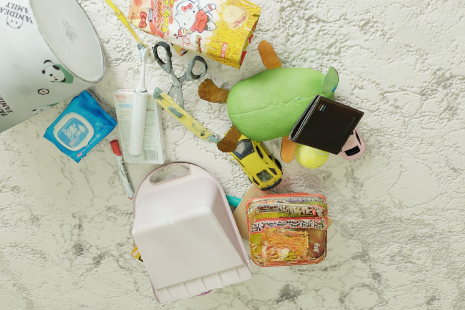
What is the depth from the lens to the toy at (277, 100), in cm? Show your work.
Edges: (218, 148), (337, 72)
Physical span across the view ≈ 25.6 cm
Span in the image = √((337 − 218)² + (148 − 72)²) = 141 px
Focal length ≈ 400 px
Distance = focal length × physical span ÷ span in the image = 400 × 25.6 ÷ 141 = 72.6 cm
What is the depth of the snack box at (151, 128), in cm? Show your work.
Edges: (133, 89), (141, 163)
Physical span across the view ≈ 15.0 cm
Span in the image = √((141 − 133)² + (163 − 89)²) = 74 px
Distance = focal length × physical span ÷ span in the image = 400 × 15.0 ÷ 74 = 81.1 cm
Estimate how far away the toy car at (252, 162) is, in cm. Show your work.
Edges: (237, 141), (278, 184)
Physical span across the view ≈ 12.1 cm
Span in the image = √((278 − 237)² + (184 − 141)²) = 59 px
Distance = focal length × physical span ÷ span in the image = 400 × 12.1 ÷ 59 = 82.0 cm
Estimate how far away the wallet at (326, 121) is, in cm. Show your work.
Edges: (302, 114), (353, 133)
Physical span across the view ≈ 9.6 cm
Span in the image = √((353 − 302)² + (133 − 114)²) = 54 px
Distance = focal length × physical span ÷ span in the image = 400 × 9.6 ÷ 54 = 71.1 cm
